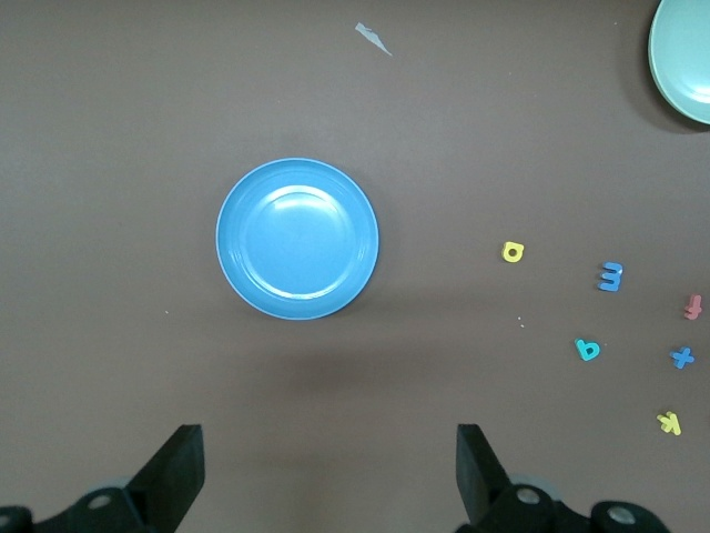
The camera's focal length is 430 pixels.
**Question:** Estimate the distance from the camera to the blue plate at (x=297, y=239).
A) 1.50 meters
B) 0.90 meters
C) 0.54 meters
D) 0.32 meters
**Answer:** C)

**Question:** Please tell me the depth of pixel (x=362, y=259) as seen from the camera.
A) 0.54 meters
B) 1.14 meters
**Answer:** A)

**Question:** Say the depth of pixel (x=362, y=163).
A) 0.10 meters
B) 0.53 meters
C) 0.17 meters
D) 0.30 meters
**Answer:** B)

**Question:** Tell me the distance from the camera to pixel (x=178, y=363).
A) 0.33 meters
B) 0.57 meters
**Answer:** B)

